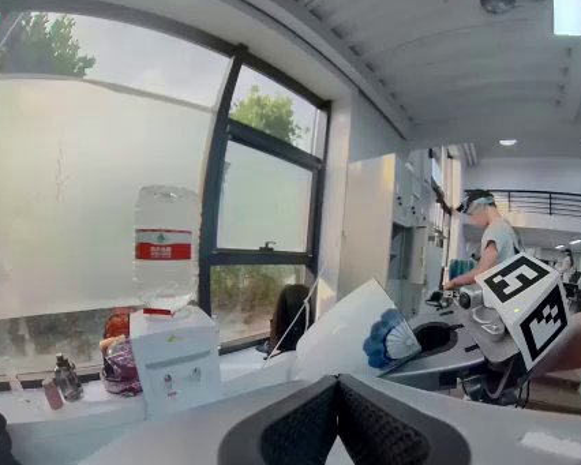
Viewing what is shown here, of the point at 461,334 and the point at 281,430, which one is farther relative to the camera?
the point at 461,334

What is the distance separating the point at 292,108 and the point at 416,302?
217.1 centimetres

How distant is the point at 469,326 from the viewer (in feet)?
0.44

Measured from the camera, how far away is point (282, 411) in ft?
0.18

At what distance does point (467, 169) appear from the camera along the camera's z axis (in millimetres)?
5055

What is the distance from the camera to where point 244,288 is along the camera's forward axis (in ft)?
5.22

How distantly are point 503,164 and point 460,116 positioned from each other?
4.70 metres

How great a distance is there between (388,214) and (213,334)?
4.111ft

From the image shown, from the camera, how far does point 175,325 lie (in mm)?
670

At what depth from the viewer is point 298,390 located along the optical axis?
74mm

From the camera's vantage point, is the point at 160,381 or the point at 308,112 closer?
the point at 160,381

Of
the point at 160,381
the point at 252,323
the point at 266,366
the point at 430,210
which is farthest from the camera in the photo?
the point at 430,210

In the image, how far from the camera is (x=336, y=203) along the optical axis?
5.646 ft

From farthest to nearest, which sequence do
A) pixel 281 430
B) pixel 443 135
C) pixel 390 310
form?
pixel 443 135, pixel 390 310, pixel 281 430

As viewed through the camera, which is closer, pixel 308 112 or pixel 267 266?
pixel 267 266

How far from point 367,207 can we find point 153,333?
144.3 cm

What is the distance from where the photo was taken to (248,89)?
1551 millimetres

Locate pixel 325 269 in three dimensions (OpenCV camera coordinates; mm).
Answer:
(293, 314, 1727)

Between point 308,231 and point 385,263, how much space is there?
758 mm

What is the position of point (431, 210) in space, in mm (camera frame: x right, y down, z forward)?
(1483, -286, 1890)

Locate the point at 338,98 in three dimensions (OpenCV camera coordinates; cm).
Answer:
(41.9, -134.4, 188.6)

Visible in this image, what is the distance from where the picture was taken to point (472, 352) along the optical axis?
111mm
